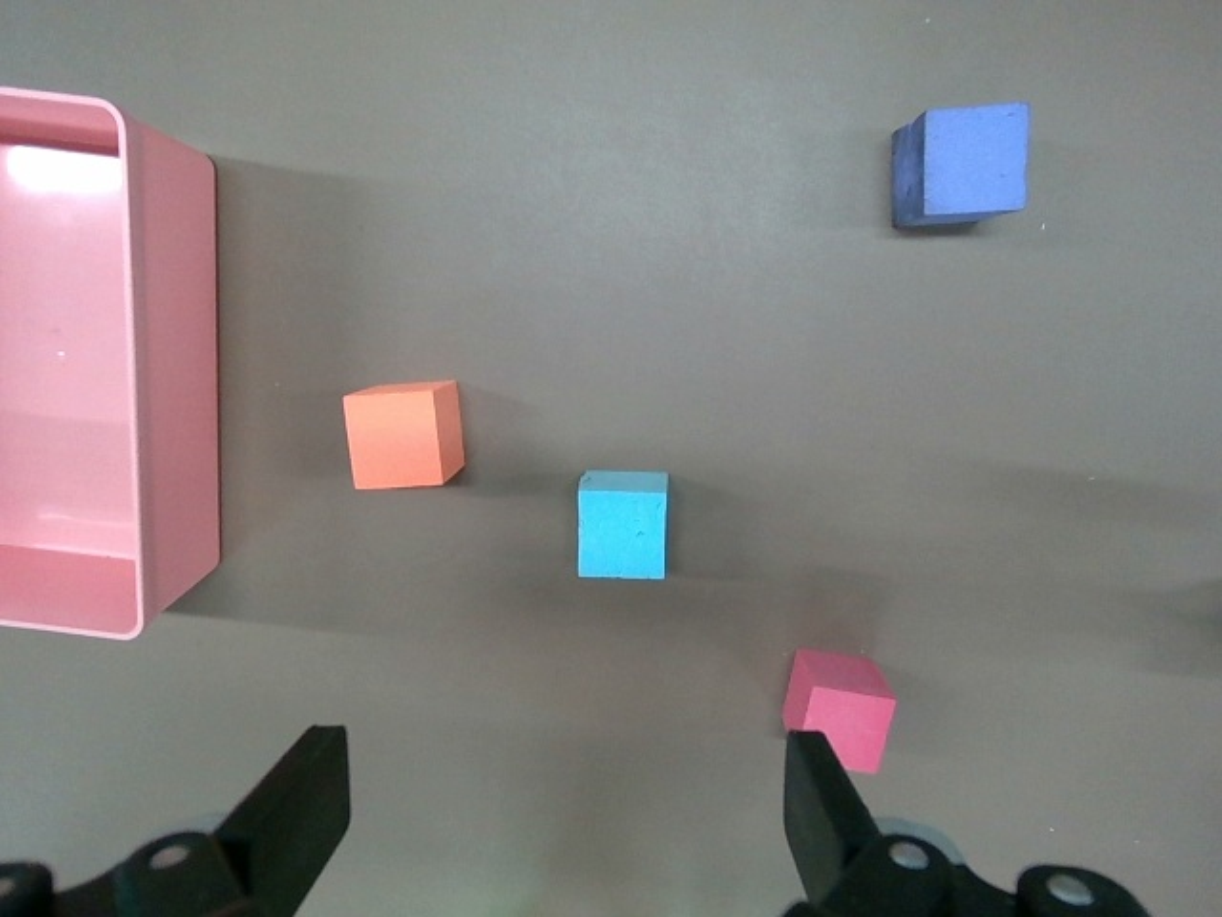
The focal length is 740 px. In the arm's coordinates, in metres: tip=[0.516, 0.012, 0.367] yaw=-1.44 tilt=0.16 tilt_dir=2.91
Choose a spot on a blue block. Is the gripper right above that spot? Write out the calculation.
Blue block: pixel (961, 157)
Spot straight below the gripper: (633, 427)
Error right in the image ≈ 0.195 m
Error up in the image ≈ 0.169 m
Image right, in the arm's axes = (cos(yaw), sin(yaw)) = (cos(-1.44), sin(-1.44)) = (0.130, -0.991)
Image up, in the arm's axes = (-sin(yaw), cos(yaw)) = (0.991, 0.130)
Move = error right * image right + error up * image up = 0.195 * (0.130, -0.991) + 0.169 * (0.991, 0.130) = (0.193, -0.171) m
Target = tip + move = (0.516, 0.012) + (0.193, -0.171) = (0.709, -0.159) m
Distance to move = sqrt(0.193^2 + (-0.171)^2) = 0.258 m
Lined up (within 0.02 m)? 0.258 >= 0.02, so no
